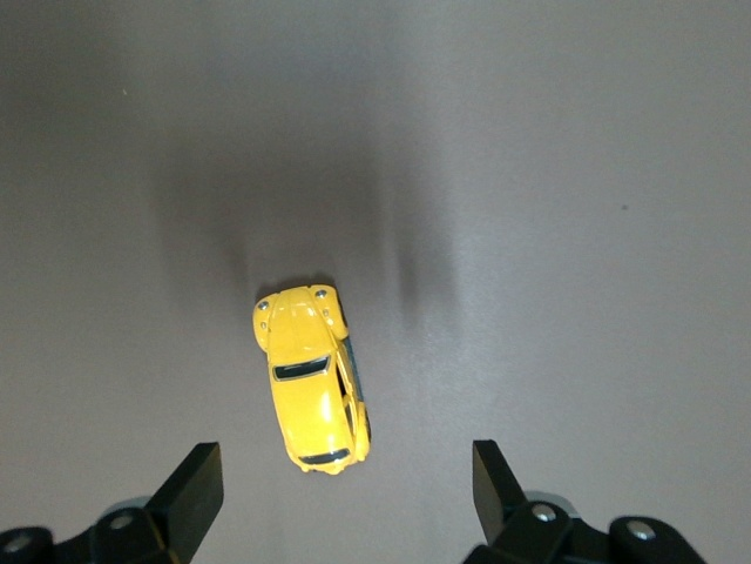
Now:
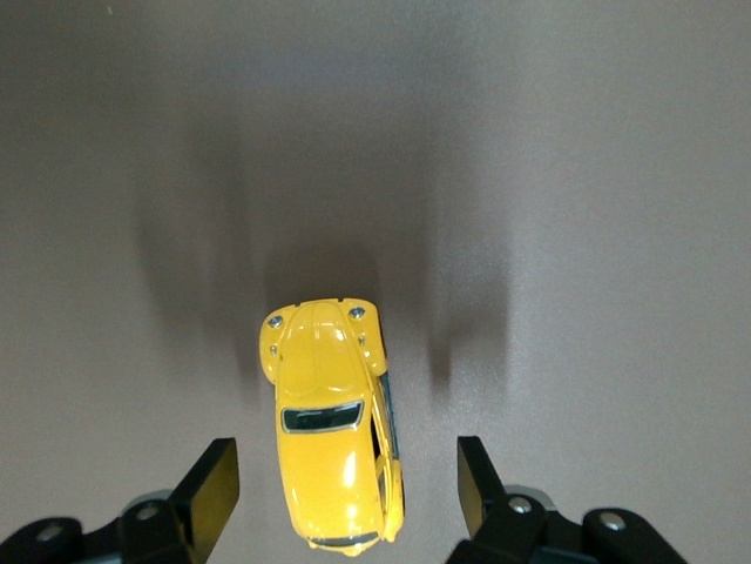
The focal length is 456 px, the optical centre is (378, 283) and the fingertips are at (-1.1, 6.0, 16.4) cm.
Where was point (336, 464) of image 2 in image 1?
[314, 400]
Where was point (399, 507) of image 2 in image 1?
[365, 433]
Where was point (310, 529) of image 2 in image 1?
[301, 450]
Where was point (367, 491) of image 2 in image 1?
[338, 418]
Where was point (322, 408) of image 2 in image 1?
[301, 362]
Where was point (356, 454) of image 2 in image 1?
[328, 392]
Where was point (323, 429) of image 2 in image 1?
[303, 375]
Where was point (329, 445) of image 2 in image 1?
[308, 387]
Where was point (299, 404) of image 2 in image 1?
[285, 362]
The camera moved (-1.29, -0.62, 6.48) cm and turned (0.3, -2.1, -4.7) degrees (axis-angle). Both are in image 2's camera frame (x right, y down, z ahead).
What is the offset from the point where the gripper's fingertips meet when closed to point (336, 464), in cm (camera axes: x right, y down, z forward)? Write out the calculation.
In image 1: (314, 400)
Lens distortion: small
With the camera's turn undone = (314, 400) rotated by (-0.3, 2.1, 4.7) degrees = (321, 397)
Shift in y = 397 - 464 = -67 px
Pixels from centre = 397 - 283 = 114 px
Depth = (focal length · move down - pixels from centre · move ahead) / shift = (456 · (-0.62) - 114 · 6.48) / (-67) = (-282.72 - 738.72) / (-67) = -1021.44 / (-67) = 15.2 cm
Right of the camera = (x - centre x) · depth / focal length = (336 - 378) · 15.2 / 456 = -1.4 cm
Down from the camera = (y - centre y) · depth / focal length = (464 - 283) · 15.2 / 456 = 6.0 cm
Offset = (right, down, depth) - fingertips = (-1.4, 6.0, 15.2) - (-1.1, 6.0, 16.4) = (-0.3, 0.0, -1.2) cm
Between the fingers? yes
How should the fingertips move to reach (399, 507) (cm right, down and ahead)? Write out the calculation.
In image 1: (365, 433)
Lens distortion: small
With the camera's turn undone = (365, 433) rotated by (-0.3, 2.1, 4.7) degrees = (369, 435)
Shift in y = 435 - 507 = -72 px
Pixels from centre = 435 - 283 = 152 px
Depth = (focal length · move down - pixels from centre · move ahead) / shift = (456 · (-0.62) - 152 · 6.48) / (-72) = (-282.72 - 984.96) / (-72) = -1267.68 / (-72) = 17.6 cm
Right of the camera = (x - centre x) · depth / focal length = (399 - 378) · 17.6 / 456 = 0.8 cm
Down from the camera = (y - centre y) · depth / focal length = (507 - 283) · 17.6 / 456 = 8.6 cm
Offset = (right, down, depth) - fingertips = (0.8, 8.6, 17.6) - (-1.1, 6.0, 16.4) = (1.9, 2.6, 1.2) cm
Between the fingers? no
